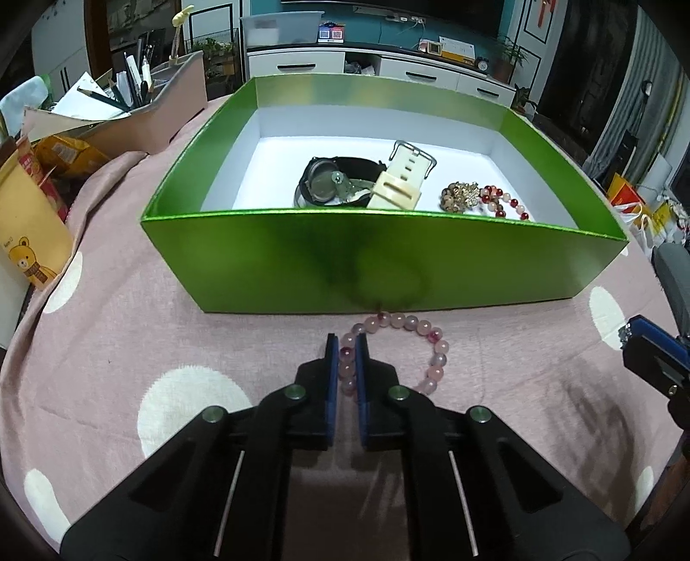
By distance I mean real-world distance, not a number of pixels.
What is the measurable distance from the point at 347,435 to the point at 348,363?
3.6 cm

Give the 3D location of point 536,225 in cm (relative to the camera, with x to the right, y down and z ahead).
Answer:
(8.0, -2.0, 8.9)

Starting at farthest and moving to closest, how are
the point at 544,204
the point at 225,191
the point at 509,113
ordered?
the point at 509,113 > the point at 544,204 > the point at 225,191

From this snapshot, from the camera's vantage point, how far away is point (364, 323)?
0.453 feet

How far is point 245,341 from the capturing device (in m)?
0.129

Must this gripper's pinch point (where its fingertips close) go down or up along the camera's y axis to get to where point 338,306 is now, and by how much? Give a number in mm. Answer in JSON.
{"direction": "up", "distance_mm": 18}

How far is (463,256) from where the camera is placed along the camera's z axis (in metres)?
0.104

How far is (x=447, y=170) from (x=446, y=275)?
168 millimetres

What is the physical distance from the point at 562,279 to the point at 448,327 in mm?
89

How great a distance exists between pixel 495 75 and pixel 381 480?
257.5cm

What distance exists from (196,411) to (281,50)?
1771 millimetres

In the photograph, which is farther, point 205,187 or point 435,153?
point 435,153

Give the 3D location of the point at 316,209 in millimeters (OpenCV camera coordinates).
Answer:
(-9, -20, 82)

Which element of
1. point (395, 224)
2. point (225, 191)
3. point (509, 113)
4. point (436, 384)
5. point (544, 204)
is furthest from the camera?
point (509, 113)

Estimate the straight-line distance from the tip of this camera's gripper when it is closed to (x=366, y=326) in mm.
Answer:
15

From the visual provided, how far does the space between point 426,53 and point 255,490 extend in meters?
2.185

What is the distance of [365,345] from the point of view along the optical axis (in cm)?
10.9

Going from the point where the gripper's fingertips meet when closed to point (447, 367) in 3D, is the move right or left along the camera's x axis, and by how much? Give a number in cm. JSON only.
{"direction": "right", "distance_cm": 5.5}

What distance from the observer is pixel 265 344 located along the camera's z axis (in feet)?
0.424

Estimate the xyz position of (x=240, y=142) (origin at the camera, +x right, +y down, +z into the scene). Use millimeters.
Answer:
(-85, -107, 187)

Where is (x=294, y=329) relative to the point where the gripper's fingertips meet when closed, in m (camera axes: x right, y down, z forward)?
(-0.026, -0.005, 0.005)

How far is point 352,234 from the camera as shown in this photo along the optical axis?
90 millimetres

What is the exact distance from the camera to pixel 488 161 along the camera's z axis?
0.264m

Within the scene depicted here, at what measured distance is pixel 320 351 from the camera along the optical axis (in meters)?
0.130

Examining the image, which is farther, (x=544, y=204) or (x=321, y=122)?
(x=321, y=122)

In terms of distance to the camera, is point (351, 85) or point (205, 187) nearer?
point (205, 187)

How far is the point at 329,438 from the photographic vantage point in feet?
0.218
